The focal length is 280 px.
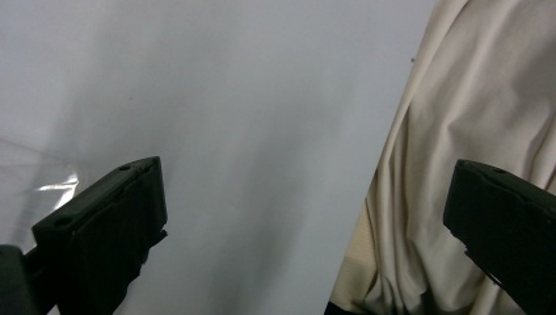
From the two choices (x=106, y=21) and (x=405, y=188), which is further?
(x=405, y=188)

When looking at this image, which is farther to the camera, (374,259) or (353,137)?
(374,259)

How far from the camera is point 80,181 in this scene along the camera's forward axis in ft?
0.50

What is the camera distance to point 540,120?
179 mm

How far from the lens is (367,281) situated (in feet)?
0.83

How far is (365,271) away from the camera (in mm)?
244

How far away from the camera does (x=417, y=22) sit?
17.7 centimetres

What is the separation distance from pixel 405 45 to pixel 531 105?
3.63 inches

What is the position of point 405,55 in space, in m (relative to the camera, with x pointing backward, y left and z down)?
(-0.177, -0.081, -0.063)

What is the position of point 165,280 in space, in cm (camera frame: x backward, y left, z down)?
(-16.1, 6.3, 7.0)

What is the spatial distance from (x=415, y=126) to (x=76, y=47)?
22.0cm

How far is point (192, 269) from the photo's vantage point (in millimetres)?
163

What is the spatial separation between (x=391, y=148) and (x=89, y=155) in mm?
196

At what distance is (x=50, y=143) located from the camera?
149 mm

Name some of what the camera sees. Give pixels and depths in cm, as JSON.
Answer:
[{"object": "cream-coloured cloth", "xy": [453, 130], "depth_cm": 19.7}]

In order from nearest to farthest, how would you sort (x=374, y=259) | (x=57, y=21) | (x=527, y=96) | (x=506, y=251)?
1. (x=506, y=251)
2. (x=57, y=21)
3. (x=527, y=96)
4. (x=374, y=259)

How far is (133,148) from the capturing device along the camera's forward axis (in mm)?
156

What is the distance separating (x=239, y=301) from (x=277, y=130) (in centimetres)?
10.4
